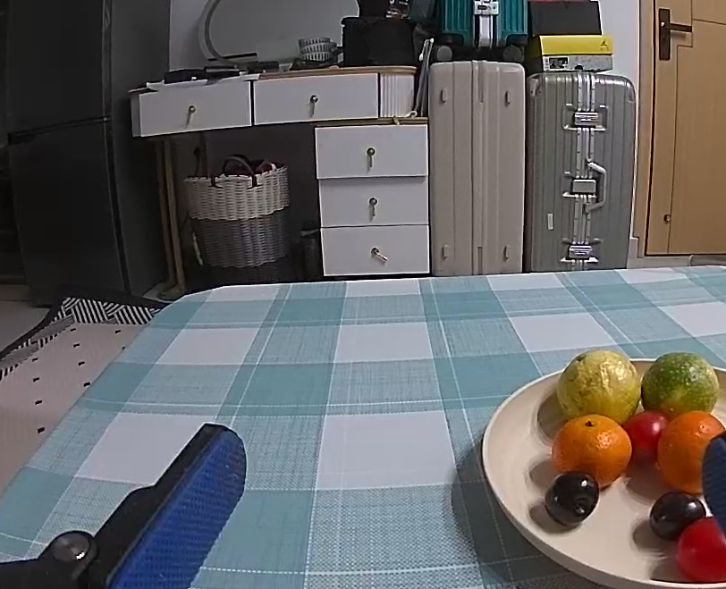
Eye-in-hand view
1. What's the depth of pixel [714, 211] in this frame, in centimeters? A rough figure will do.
232 centimeters.
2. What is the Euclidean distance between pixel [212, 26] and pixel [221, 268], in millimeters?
1120 millimeters.
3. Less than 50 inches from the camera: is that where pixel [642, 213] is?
Nope.
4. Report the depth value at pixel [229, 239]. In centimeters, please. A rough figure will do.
206 centimeters.
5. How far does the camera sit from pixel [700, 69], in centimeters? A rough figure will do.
210 centimeters.
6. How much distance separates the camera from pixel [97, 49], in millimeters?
1868 millimeters.
